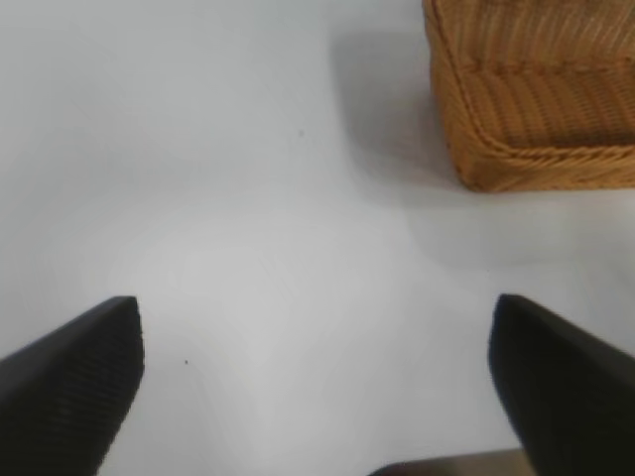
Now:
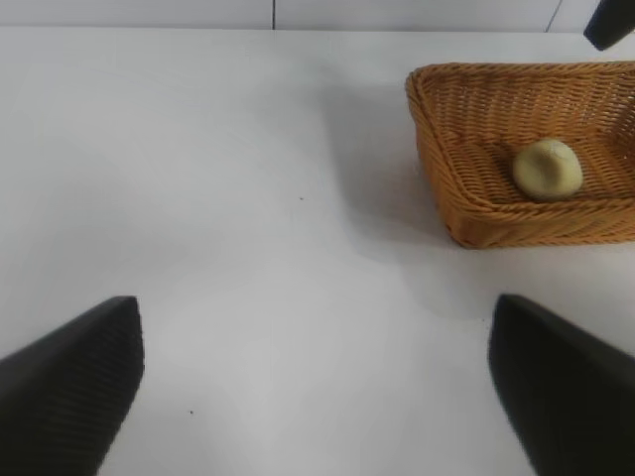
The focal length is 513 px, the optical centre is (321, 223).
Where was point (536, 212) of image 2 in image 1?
[557, 159]
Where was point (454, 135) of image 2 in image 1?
[472, 61]
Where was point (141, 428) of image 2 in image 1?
hidden
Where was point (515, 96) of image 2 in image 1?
[542, 18]
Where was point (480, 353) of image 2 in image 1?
[483, 303]
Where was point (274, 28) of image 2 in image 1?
out of view
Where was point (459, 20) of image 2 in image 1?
out of view
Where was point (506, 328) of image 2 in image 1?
on the gripper
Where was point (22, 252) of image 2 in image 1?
out of view
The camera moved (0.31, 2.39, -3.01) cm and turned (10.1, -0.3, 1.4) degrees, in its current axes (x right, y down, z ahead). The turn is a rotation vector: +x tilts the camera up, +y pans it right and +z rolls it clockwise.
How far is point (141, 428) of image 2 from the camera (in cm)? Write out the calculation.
In image 1: hidden, so can't triangulate
Depth ≈ 35.7 cm
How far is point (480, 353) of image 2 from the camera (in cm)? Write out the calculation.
In image 1: (483, 303)
Lens distortion: small
Without the rotation = (483, 303) rotated by (-10.1, 0.3, -1.4) degrees = (496, 395)
Shift in y = 395 − 353 = 42 px
Pixels from centre = 395 − 223 = 172 px
Depth = (focal length × move down − pixels from centre × move ahead) ÷ shift = (513 × 2.39 − 172 × (-3.01)) ÷ 42 = (1226.07 − (-517.72)) ÷ 42 = 1743.79 ÷ 42 = 41.5 cm
